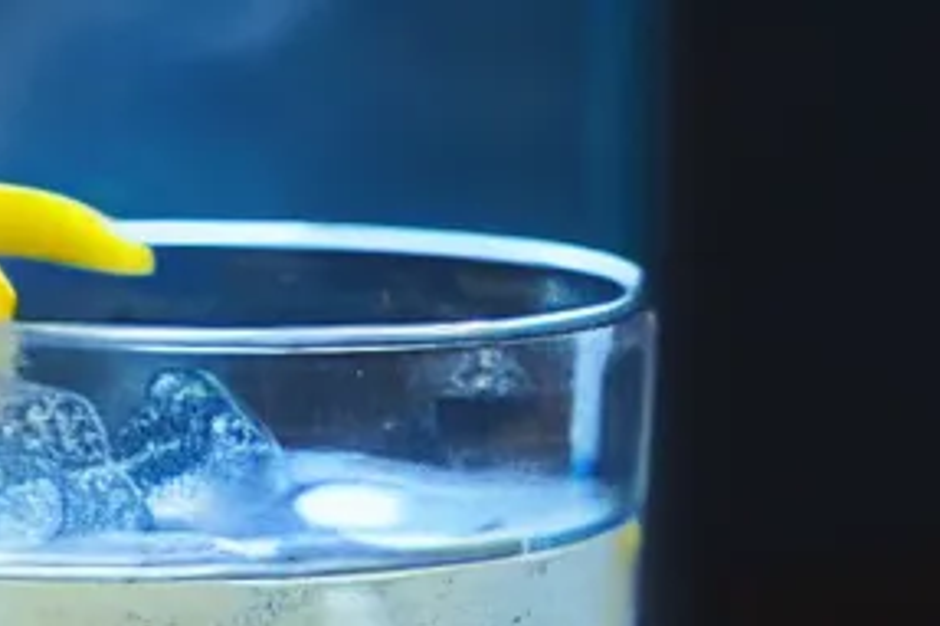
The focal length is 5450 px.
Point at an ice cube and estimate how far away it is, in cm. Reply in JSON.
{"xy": [27, 473], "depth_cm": 43.1}
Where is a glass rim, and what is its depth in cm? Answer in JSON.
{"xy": [365, 329], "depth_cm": 43.6}
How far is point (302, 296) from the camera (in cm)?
47.8
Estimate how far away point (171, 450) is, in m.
0.431
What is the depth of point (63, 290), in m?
0.482
